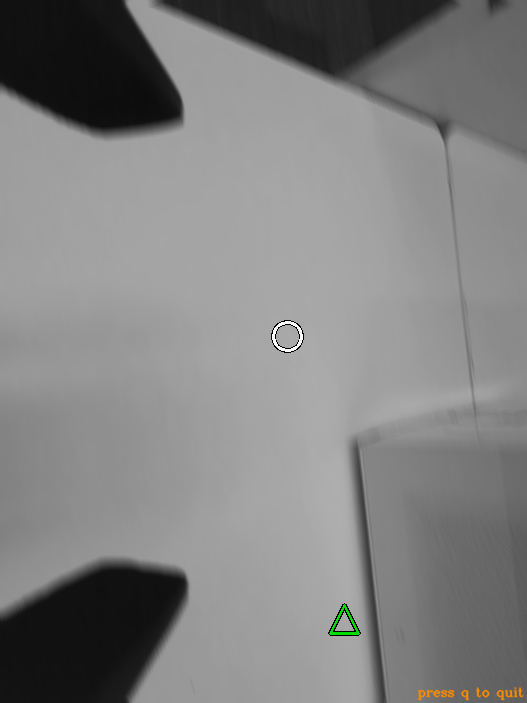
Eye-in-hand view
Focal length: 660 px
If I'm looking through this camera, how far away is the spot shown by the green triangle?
451 mm
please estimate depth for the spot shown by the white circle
439 mm
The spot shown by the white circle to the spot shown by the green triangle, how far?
195 mm
